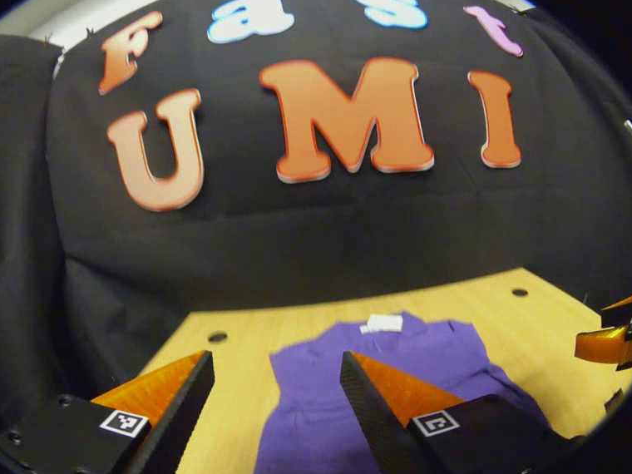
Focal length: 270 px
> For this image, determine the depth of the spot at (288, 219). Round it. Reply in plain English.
The depth of the spot at (288, 219) is 0.65 m.
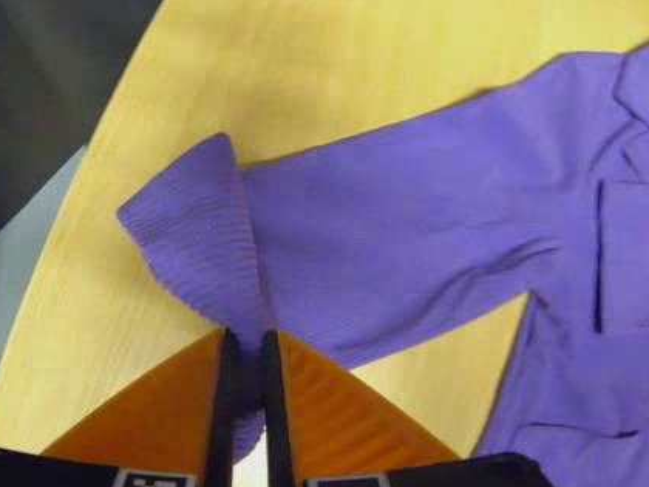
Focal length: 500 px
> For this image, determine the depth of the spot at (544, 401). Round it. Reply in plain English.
The depth of the spot at (544, 401) is 0.29 m.
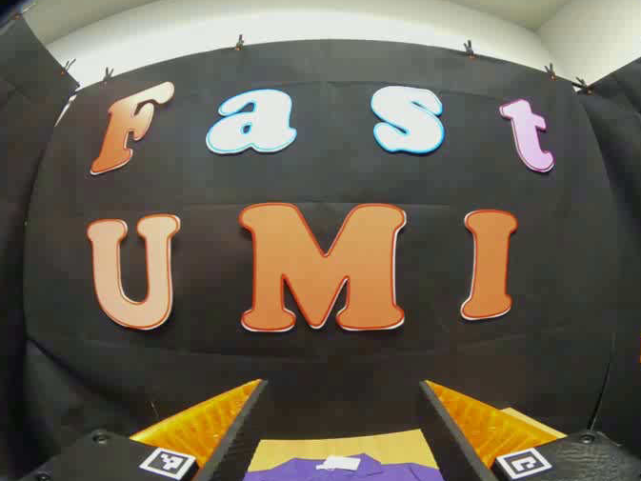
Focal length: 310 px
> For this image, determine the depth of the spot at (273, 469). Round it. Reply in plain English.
The depth of the spot at (273, 469) is 0.55 m.
